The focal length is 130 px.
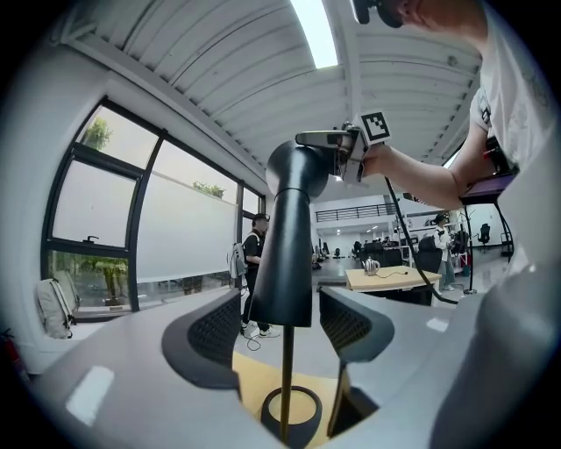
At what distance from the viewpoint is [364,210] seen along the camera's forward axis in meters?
5.549

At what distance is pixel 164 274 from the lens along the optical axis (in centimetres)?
121.1

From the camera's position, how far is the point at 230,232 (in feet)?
7.846

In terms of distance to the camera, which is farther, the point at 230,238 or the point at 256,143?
the point at 230,238

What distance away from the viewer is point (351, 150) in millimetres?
222

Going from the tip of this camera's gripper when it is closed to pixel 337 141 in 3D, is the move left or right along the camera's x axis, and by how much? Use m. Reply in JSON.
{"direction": "right", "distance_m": 0.109}

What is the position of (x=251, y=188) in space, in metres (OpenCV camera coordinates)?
(-0.670, -0.866, 3.080)

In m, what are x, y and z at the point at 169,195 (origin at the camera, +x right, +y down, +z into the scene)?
(-1.373, -0.355, 1.371)

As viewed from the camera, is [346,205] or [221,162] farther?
[346,205]

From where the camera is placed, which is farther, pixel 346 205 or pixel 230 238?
pixel 346 205

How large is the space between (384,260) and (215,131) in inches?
134.36

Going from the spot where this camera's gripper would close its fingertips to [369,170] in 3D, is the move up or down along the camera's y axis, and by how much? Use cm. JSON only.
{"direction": "up", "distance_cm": 17.0}

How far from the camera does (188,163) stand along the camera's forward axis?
1.635m

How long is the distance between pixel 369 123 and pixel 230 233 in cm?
247.1

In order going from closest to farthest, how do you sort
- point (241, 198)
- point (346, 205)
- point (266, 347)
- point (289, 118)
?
point (266, 347), point (289, 118), point (241, 198), point (346, 205)

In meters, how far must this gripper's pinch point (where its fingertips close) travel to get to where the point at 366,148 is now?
0.268

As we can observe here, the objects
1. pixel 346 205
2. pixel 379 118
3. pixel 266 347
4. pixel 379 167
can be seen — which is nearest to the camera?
pixel 379 118

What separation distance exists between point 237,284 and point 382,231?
255.17 inches

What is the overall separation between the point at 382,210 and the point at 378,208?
236mm

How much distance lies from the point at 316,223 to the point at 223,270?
4914mm

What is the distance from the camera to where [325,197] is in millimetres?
4168

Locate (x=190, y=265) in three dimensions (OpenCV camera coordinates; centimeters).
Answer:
(-120.4, 56.1, 157.2)

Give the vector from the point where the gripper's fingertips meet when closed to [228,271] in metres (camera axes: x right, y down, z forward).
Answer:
(-0.924, 0.801, 2.127)

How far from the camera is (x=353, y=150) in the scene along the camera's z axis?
21.6 cm

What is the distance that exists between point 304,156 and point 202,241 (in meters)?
2.048

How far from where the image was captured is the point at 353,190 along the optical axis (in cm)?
362.5

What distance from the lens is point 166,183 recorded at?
1.335 meters
